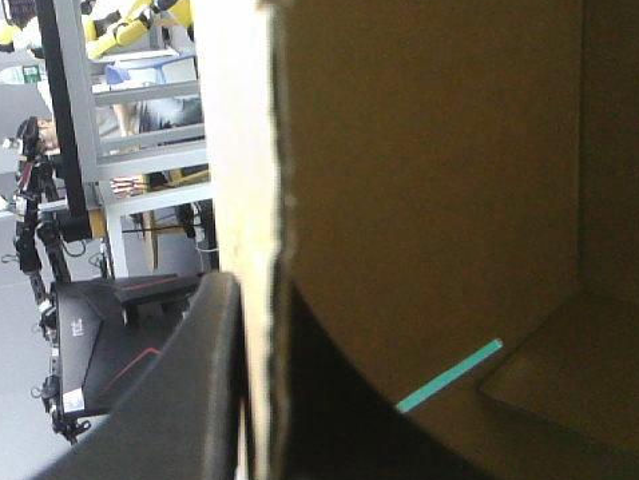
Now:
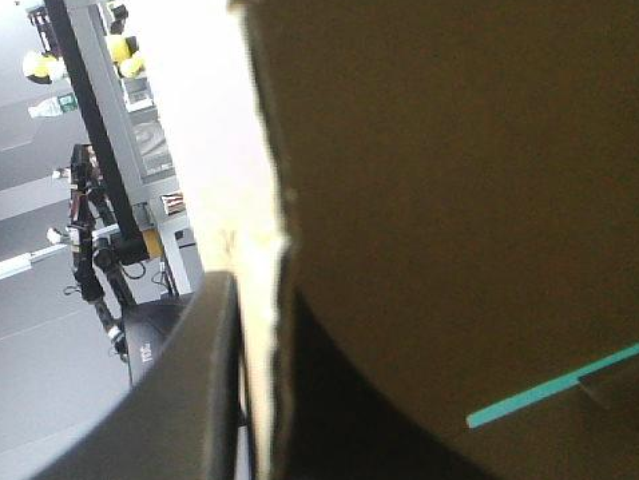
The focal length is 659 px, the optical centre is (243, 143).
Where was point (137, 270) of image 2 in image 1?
[77, 248]
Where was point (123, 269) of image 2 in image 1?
[64, 245]
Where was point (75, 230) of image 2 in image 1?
[23, 200]
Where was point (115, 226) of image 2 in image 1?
[63, 202]
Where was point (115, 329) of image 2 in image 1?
[47, 303]
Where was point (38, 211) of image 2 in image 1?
out of view
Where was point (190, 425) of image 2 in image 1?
on the gripper
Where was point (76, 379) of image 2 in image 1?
out of view
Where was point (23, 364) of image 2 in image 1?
out of view
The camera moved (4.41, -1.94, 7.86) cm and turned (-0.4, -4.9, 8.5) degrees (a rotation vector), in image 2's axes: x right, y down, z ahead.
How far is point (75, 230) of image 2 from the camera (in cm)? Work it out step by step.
Same point in image 1: (23, 200)
Lens distortion: small
Corrected for the turn = (23, 200) rotated by (0.4, 4.9, -8.5) degrees = (94, 221)
Parallax in x = 94 − 75 = 19 px
Pixels from centre = 94 − 243 = -149 px
Depth = (focal length × move right − pixels from centre × move ahead) ÷ parallax = (659 × 4.41 − (-149) × 7.86) ÷ 19 = (2906.19 − (-1171.14)) ÷ 19 = 4077.33 ÷ 19 = 214.6 cm
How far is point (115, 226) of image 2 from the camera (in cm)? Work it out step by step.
Same point in image 1: (63, 202)
Lens distortion: small
Corrected for the turn = (63, 202) rotated by (0.4, 4.9, -8.5) degrees = (132, 218)
Parallax in x = 132 − 115 = 17 px
Pixels from centre = 132 − 243 = -111 px
Depth = (focal length × move right − pixels from centre × move ahead) ÷ parallax = (659 × 4.41 − (-111) × 7.86) ÷ 17 = (2906.19 − (-872.46)) ÷ 17 = 3778.65 ÷ 17 = 222.3 cm
